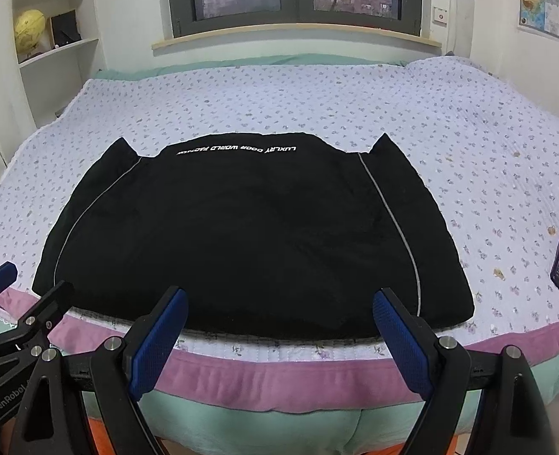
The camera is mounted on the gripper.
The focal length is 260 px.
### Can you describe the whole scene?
A black piece of fabric with white lettering and thin light piping is laid out on a bed covered in a pale, small-patterned sheet with pink and green edging. Black robot arms with blue parts reach in from the bottom of the view. Behind the bed there is a window with a wooden sill, and a white shelf stands at the left.

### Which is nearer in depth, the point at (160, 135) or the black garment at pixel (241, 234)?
the black garment at pixel (241, 234)

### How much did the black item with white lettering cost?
The photo doesn't show a price, so I can't tell what it cost.

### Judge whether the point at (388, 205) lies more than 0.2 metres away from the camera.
yes

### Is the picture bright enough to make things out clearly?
Yes, the scene is brightly and fairly evenly lit, so things are easy to make out.

